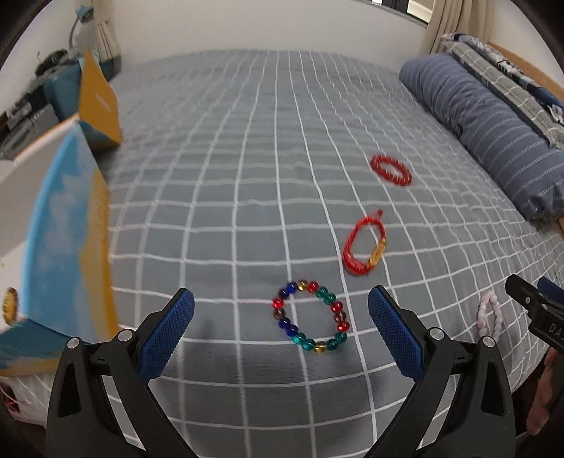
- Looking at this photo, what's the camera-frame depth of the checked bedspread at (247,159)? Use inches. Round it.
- 12 in
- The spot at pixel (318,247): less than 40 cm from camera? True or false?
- true
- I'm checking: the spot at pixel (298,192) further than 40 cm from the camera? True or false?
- false
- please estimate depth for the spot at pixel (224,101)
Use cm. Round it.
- 46 cm
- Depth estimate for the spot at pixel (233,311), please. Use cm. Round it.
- 17 cm
